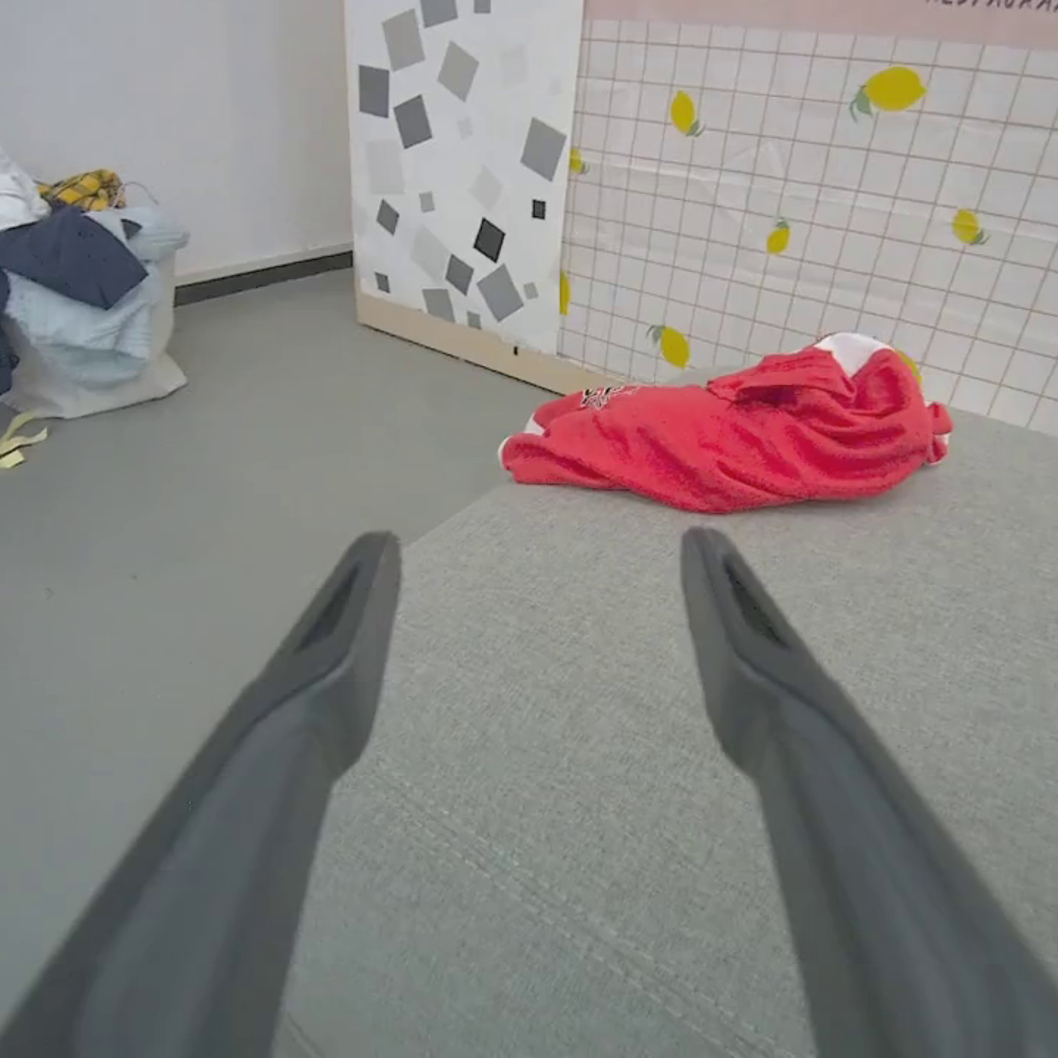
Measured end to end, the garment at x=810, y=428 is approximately 21.4 centimetres.
